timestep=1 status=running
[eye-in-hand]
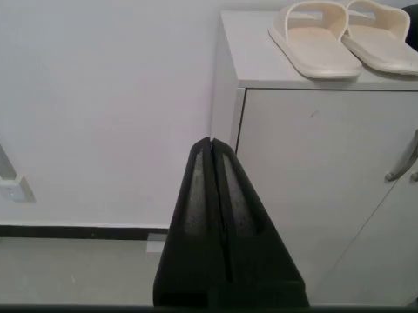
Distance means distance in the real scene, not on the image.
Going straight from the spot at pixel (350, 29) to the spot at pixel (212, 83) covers 24.4 cm.
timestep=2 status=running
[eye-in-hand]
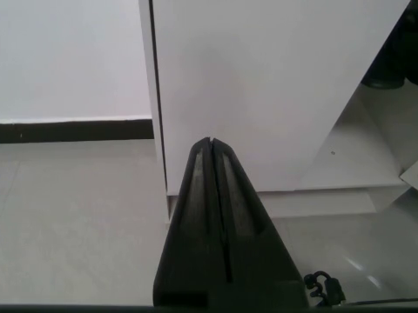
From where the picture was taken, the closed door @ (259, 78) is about 29.0 cm away.
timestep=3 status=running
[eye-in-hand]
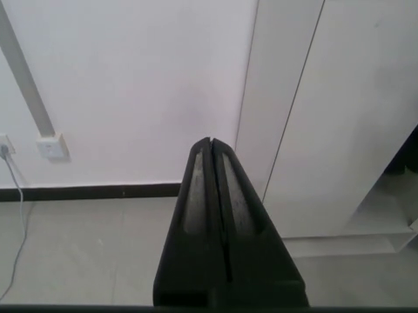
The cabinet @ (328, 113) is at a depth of 43.8 cm.
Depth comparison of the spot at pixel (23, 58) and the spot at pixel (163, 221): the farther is the spot at pixel (163, 221).
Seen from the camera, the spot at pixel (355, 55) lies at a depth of 38.0 cm.
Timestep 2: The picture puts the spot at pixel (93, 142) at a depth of 62.3 cm.
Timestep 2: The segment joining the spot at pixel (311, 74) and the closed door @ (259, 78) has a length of 5.2 cm.
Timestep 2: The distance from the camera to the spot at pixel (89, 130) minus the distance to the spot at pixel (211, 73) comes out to 31.8 cm.
